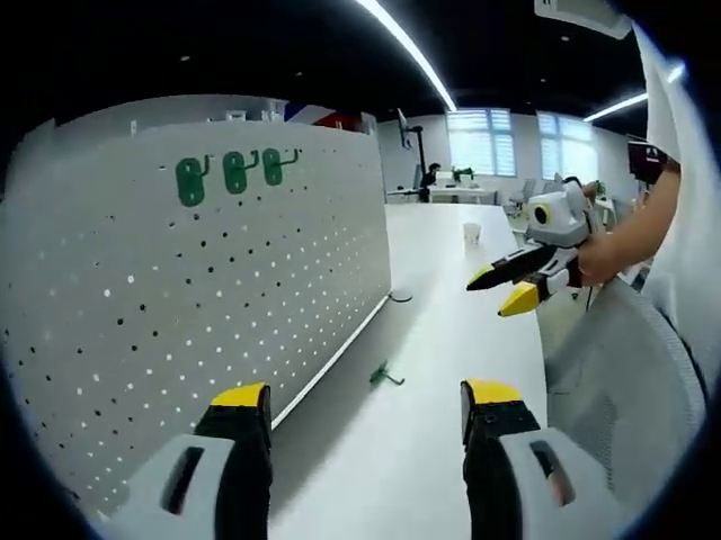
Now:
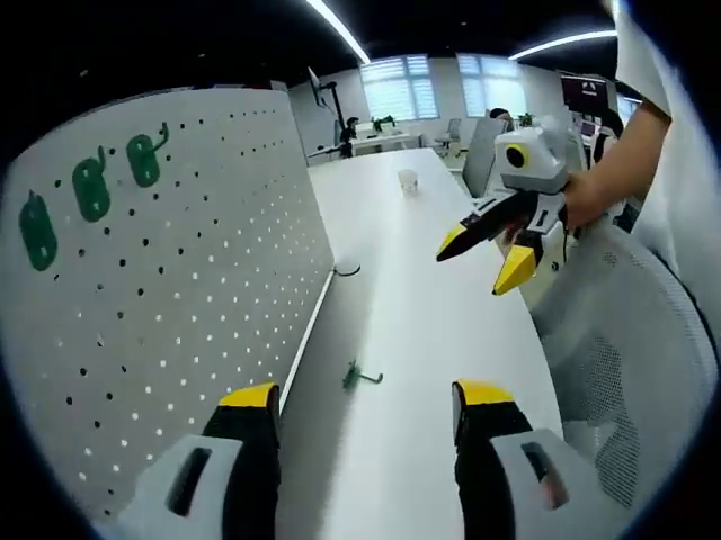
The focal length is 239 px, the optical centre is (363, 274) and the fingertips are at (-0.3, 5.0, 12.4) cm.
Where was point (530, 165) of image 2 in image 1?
[551, 223]
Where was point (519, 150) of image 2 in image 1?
[544, 209]
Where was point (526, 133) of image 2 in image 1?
[552, 196]
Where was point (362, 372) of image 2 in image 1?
[389, 373]
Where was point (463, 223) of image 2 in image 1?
[494, 264]
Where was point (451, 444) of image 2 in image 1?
[459, 444]
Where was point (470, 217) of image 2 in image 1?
[500, 261]
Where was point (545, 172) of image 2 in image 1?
[562, 229]
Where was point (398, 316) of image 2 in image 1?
[432, 340]
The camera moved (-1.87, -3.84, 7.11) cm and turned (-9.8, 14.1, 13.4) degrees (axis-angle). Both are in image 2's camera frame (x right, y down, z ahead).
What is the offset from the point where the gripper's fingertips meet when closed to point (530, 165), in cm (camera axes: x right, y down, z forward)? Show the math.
Match in image 1: (551, 223)
Lens distortion: too large to triangulate
Depth ≈ 17.4 cm
Right of the camera ≈ 16.4 cm
Down from the camera ≈ -10.7 cm
From the fingertips = (right, down, depth) - fingertips = (16.4, -10.7, 17.4) - (-0.3, 5.0, 12.4) = (16.7, -15.7, 5.0) cm
Between the fingers? no
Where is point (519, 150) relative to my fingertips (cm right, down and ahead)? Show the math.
Match in image 1: (544, 209)
Lens distortion: large, but it has little effect on this depth
Without the rotation = (544, 209) rotated by (9.8, -14.1, -13.4) degrees = (452, 143)
Disparity in x = 452 - 519 = -67 px
Pixels from centre = 452 - 363 = 89 px
Depth = (focal length × move right - pixels from centre × move ahead) / disparity = (239 × (-1.87) - 89 × 7.11) / (-67) = (-446.93 - 632.79) / (-67) = -1079.72 / (-67) = 16.1 cm
Right of the camera ≈ 14.3 cm
Down from the camera ≈ -11.4 cm
From the fingertips = (right, down, depth) - fingertips = (14.3, -11.4, 16.1) - (-0.3, 5.0, 12.4) = (14.6, -16.4, 3.7) cm
Between the fingers? no
